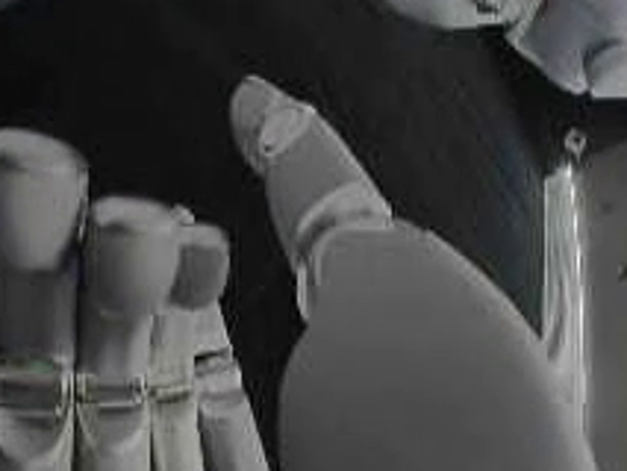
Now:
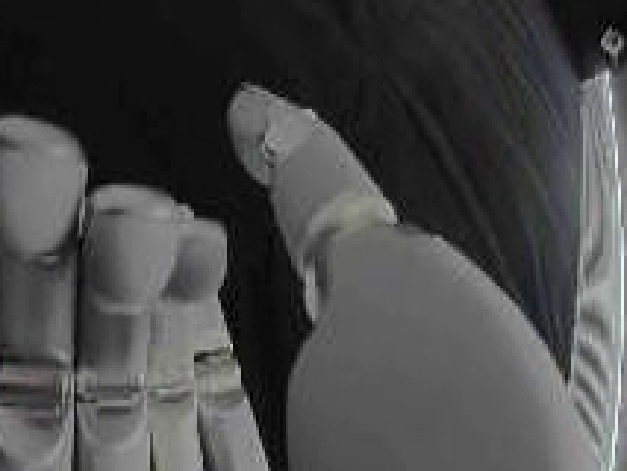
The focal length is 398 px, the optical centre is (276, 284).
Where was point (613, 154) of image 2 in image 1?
[574, 246]
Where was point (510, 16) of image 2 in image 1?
[477, 119]
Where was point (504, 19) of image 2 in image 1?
[471, 122]
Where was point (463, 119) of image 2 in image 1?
[427, 225]
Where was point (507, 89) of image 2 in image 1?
[472, 192]
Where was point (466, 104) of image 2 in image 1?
[431, 210]
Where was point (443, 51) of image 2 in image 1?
[409, 158]
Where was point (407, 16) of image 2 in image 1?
[376, 125]
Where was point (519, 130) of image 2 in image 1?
[483, 232]
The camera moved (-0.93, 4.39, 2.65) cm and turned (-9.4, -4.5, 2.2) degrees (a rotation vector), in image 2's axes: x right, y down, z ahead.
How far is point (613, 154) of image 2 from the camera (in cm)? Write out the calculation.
Same point in image 1: (574, 246)
Lens distortion: too large to triangulate
Depth ~ 185.9 cm
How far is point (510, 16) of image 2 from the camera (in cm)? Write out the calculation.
Same point in image 1: (477, 119)
Lens distortion: too large to triangulate
Depth ~ 160.6 cm
